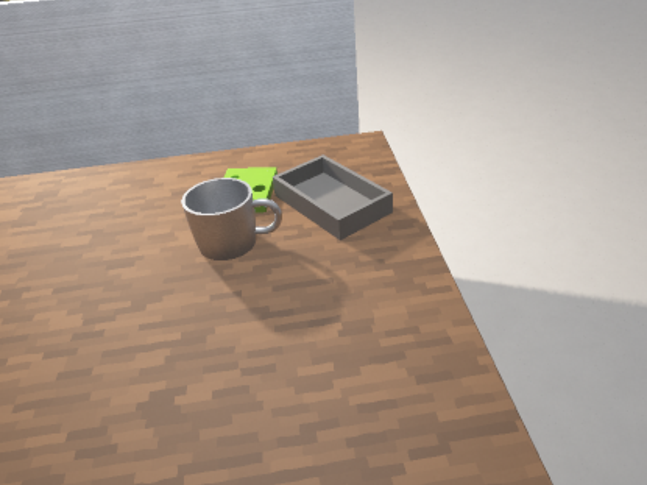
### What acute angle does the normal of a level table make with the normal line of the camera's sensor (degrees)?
53 deg

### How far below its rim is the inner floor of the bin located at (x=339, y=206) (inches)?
1.1 in

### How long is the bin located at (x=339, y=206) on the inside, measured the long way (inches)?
6.0 in

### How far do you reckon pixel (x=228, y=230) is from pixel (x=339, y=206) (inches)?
7.3 in

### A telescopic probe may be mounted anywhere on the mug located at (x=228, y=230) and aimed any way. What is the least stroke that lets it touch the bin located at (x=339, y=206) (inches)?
2.2 in

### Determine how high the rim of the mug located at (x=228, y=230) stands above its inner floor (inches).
3.0 in

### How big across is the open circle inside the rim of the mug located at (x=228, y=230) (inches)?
3.4 in

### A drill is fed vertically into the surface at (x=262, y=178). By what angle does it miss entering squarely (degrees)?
2 deg

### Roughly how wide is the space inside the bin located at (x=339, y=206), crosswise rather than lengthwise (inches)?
3.4 in

